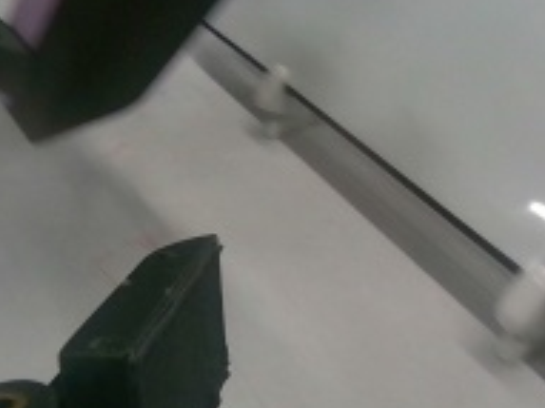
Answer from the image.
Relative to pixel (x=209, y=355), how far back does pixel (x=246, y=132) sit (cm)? 23.5 cm
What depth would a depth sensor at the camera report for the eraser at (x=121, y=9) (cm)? 17.6 cm
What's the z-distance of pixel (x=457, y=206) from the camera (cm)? 21.4 cm
